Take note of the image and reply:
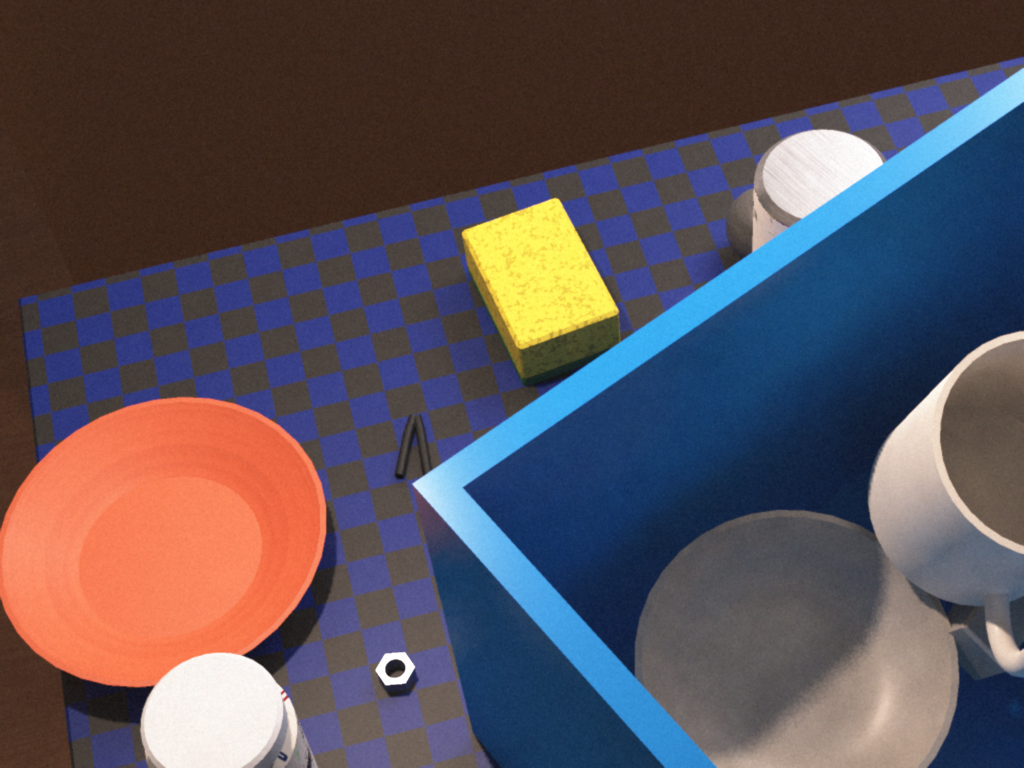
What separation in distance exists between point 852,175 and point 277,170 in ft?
1.760

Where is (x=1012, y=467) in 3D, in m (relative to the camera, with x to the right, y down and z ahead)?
(0.213, 0.036, 0.827)

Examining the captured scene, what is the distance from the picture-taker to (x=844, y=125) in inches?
43.57

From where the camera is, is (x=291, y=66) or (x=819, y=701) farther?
(x=291, y=66)

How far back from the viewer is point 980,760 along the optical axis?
87.8 cm

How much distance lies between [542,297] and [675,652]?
245mm

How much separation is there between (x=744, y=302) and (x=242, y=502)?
33.0cm

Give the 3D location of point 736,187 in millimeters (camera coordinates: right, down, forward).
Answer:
(126, -110, 1087)

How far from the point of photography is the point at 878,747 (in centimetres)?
81.6

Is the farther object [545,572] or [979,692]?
[979,692]

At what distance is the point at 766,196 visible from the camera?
925 mm

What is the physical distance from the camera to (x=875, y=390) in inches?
35.90

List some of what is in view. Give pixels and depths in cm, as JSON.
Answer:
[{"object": "nut", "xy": [392, 663], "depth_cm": 93.0}, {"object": "bowl", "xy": [798, 648], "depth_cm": 83.9}]

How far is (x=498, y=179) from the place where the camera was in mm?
1411

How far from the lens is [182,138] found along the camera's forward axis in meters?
1.304

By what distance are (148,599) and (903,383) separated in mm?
384

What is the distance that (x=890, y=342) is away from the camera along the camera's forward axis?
887 millimetres

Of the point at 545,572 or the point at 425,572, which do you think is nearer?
the point at 545,572
